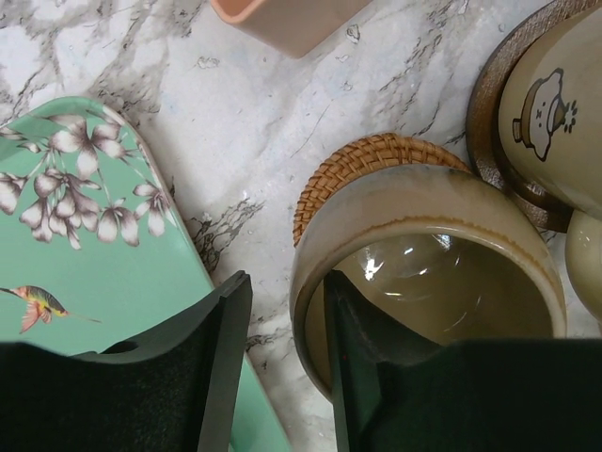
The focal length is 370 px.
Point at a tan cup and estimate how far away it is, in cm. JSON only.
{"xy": [434, 245], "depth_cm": 18.3}
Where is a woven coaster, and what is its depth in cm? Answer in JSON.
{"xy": [374, 153], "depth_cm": 19.2}
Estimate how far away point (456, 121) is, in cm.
18.4
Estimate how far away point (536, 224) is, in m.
0.183
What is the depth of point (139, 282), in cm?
24.8
